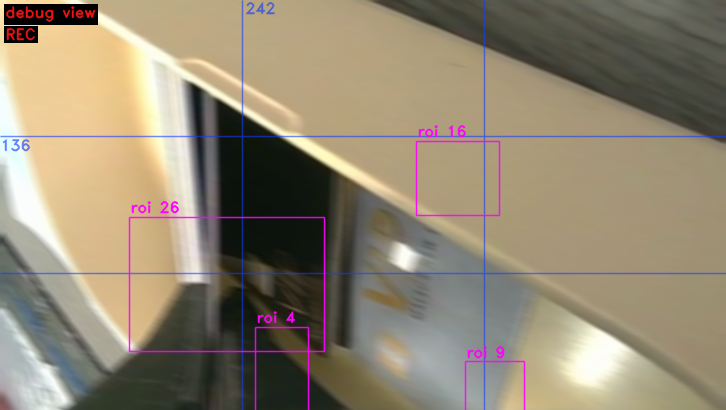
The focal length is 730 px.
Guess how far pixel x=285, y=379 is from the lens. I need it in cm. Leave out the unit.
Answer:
9.4
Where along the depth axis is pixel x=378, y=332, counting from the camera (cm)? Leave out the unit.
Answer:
16.5
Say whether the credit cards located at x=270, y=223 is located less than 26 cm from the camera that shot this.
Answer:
yep
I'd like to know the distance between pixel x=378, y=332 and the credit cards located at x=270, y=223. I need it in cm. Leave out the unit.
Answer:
3.5
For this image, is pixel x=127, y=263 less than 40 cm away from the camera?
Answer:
yep
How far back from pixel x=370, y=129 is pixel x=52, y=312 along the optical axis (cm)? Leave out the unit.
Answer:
34.2
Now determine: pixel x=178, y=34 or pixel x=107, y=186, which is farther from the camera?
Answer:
pixel x=107, y=186
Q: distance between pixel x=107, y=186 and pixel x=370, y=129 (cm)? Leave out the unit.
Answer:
12.3
